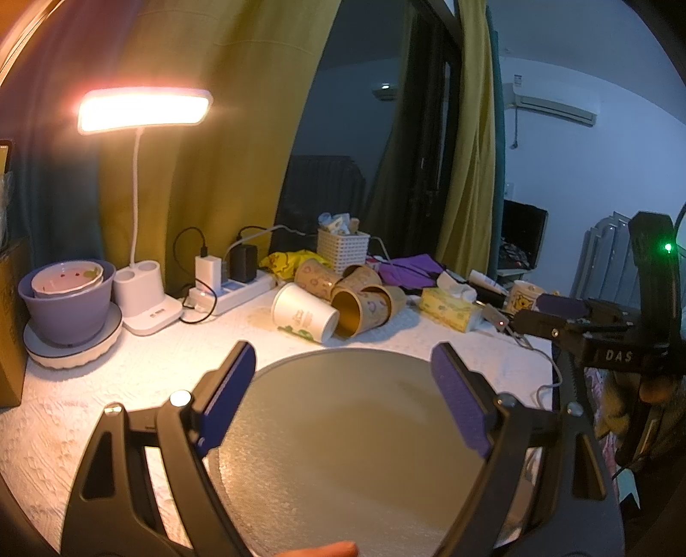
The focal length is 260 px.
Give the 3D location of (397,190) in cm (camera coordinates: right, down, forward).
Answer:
(26.8, -42.4, 119.6)

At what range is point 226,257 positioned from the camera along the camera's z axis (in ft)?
1.467

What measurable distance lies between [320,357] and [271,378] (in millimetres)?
76

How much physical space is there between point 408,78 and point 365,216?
2.666 ft

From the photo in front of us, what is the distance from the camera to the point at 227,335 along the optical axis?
1.107ft

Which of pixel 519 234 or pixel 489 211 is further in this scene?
pixel 519 234

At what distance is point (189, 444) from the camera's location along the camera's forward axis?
0.054m

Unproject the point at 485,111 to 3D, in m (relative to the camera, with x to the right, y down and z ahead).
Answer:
(0.726, -0.846, 0.986)

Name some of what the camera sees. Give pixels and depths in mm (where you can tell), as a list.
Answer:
- power strip [233,291]: 420 mm
- white cup [305,313]: 348 mm
- lit desk lamp [144,112]
- purple bowl [68,308]
- round grey mat [350,427]: 220 mm

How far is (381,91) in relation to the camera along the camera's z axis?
1.001 meters

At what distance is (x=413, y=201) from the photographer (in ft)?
3.731

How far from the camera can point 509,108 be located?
5.061 ft

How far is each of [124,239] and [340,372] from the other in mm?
362

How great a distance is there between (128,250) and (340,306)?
34.9cm

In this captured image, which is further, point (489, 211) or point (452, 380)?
point (489, 211)

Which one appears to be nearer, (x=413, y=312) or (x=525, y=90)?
(x=413, y=312)

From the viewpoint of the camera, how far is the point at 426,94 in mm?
1000

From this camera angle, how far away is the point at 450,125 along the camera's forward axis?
1.009 metres
